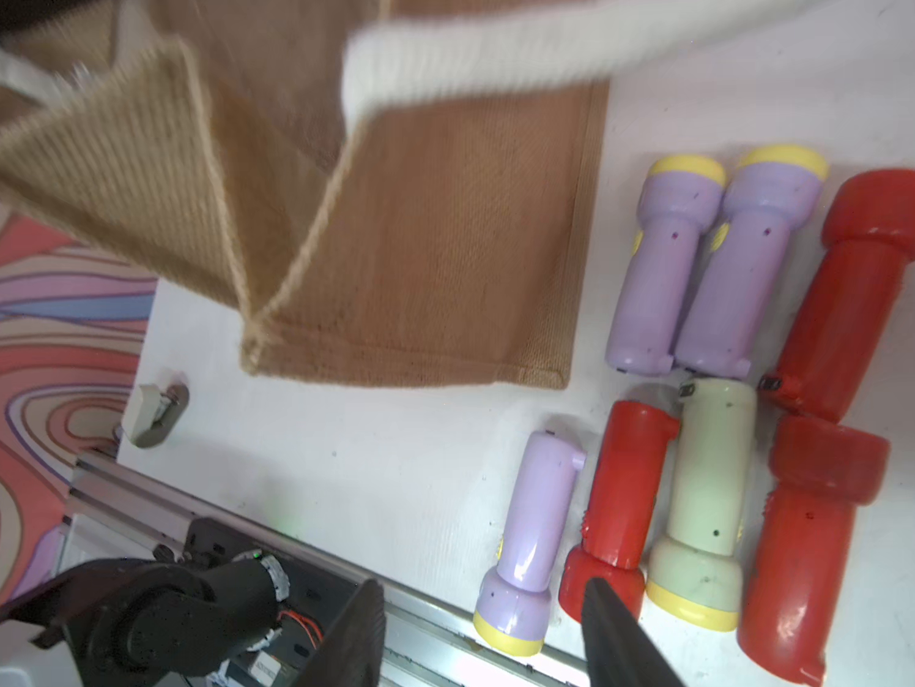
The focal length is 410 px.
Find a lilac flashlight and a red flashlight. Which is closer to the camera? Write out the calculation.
Lilac flashlight: pixel (511, 616), depth ≈ 24.5 cm
Red flashlight: pixel (829, 460), depth ≈ 20.2 cm
Depths: 20.2 < 24.5
Closer: red flashlight
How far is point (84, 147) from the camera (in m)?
0.125
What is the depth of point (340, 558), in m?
0.337
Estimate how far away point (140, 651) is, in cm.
23.1
